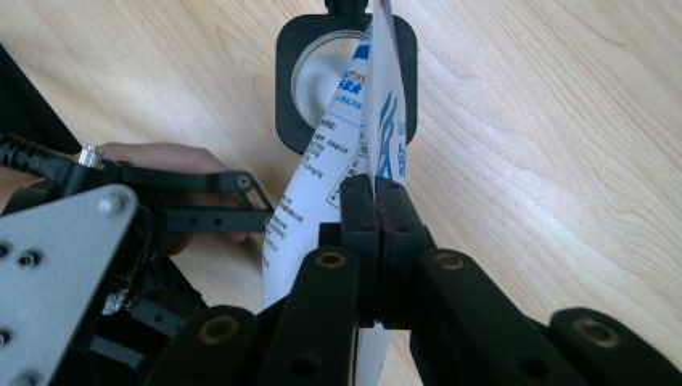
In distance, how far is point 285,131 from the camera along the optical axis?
0.592ft

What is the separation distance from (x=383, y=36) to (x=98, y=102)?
25.4 centimetres

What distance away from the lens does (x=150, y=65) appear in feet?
0.872

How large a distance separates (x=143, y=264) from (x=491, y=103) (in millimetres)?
244

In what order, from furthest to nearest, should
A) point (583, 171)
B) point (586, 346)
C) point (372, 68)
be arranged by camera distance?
point (583, 171)
point (372, 68)
point (586, 346)

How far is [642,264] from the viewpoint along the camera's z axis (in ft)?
0.838

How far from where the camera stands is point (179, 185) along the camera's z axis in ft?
0.494

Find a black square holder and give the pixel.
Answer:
(317, 76)

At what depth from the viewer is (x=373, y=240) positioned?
7.9 cm

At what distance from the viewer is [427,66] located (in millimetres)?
259

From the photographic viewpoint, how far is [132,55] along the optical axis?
10.48 inches

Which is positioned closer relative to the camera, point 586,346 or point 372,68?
point 586,346

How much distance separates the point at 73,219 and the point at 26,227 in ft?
0.035

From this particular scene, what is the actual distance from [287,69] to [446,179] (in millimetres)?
143

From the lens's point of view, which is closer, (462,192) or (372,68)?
(372,68)

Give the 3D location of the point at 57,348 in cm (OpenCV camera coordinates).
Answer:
(-8.1, 4.5, 9.9)

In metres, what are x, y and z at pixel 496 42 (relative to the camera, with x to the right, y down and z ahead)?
(0.115, -0.111, 0.257)

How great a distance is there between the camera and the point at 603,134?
0.837ft
